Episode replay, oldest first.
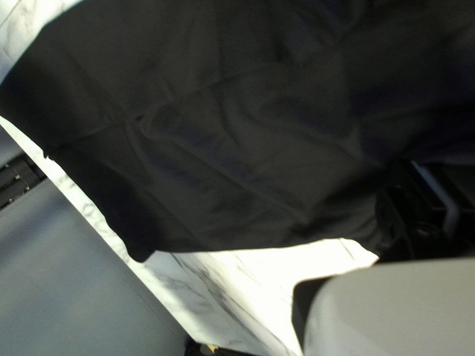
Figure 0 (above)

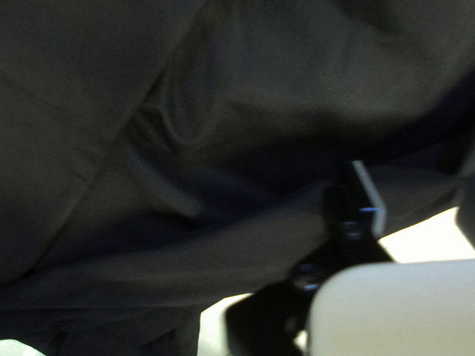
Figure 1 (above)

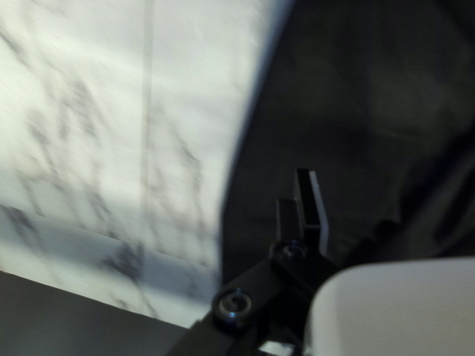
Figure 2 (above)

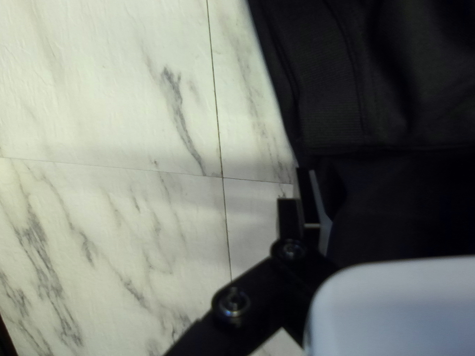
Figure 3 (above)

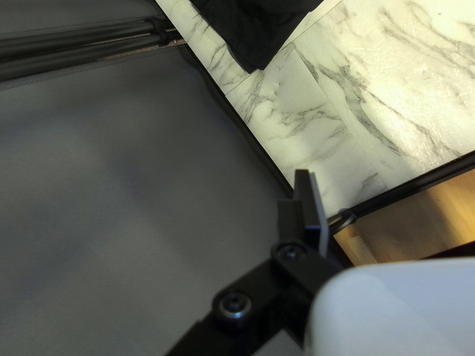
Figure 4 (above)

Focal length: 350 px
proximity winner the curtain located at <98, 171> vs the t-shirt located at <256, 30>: the curtain
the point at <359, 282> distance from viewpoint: 7.6cm
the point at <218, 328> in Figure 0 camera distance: 66.3cm
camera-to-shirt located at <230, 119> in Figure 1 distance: 15.8cm
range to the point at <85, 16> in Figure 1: 14.7cm
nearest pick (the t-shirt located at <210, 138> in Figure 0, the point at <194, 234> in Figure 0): the t-shirt located at <210, 138> in Figure 0
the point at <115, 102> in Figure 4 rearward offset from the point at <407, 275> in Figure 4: 45.1cm
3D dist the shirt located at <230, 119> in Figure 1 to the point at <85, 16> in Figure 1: 6.8cm
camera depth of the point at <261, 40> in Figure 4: 59.0cm
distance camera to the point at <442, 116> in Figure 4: 54.5cm
